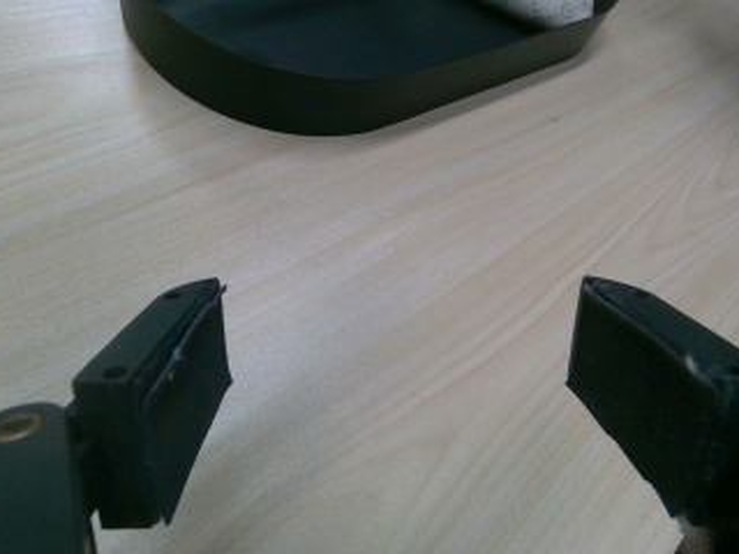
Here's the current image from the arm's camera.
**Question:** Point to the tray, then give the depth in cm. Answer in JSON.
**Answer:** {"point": [347, 98], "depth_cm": 19.3}

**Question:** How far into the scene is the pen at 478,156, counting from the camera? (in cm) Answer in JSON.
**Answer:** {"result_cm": null}

